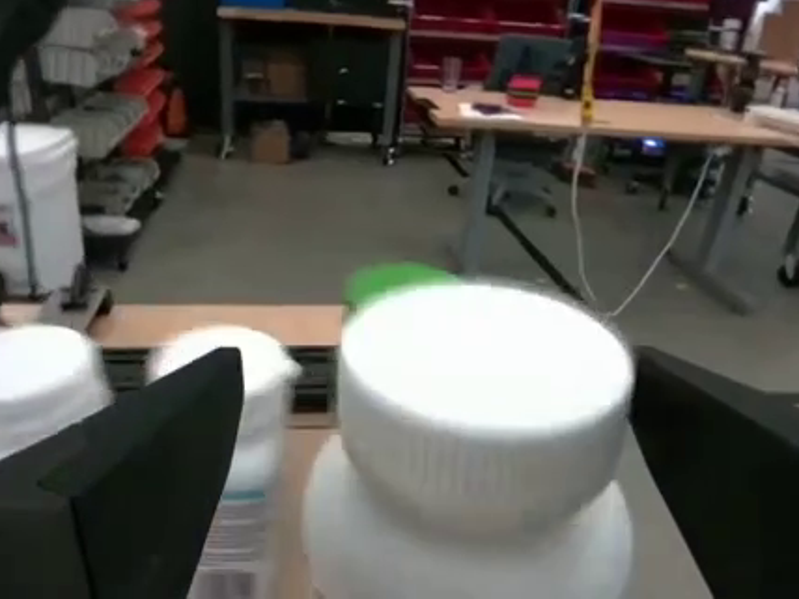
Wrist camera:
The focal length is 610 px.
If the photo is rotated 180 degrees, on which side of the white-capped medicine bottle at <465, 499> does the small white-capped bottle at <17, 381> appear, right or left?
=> right
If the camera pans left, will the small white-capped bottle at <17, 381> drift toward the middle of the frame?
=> yes
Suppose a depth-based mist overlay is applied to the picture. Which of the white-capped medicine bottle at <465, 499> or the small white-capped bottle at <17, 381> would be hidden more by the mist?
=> the small white-capped bottle
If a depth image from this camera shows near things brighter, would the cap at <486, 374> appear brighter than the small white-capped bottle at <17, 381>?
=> yes
